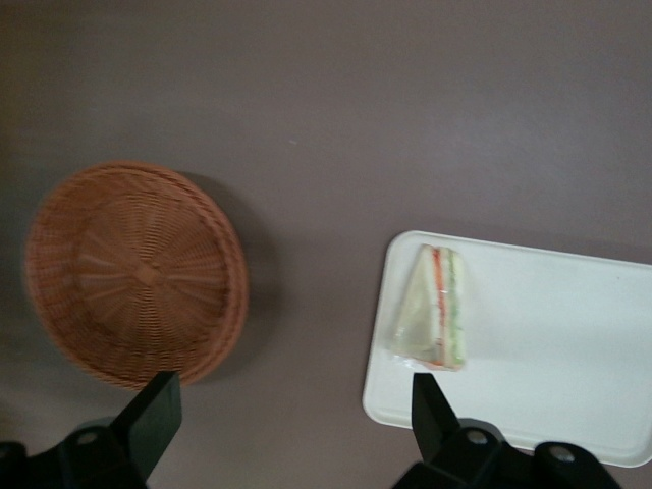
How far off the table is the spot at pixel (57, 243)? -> 2.9 cm.
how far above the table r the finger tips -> 34.9 cm.
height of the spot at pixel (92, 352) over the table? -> 3.5 cm.
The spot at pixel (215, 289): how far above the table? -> 1.7 cm.
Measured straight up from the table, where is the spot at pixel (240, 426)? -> 0.0 cm.
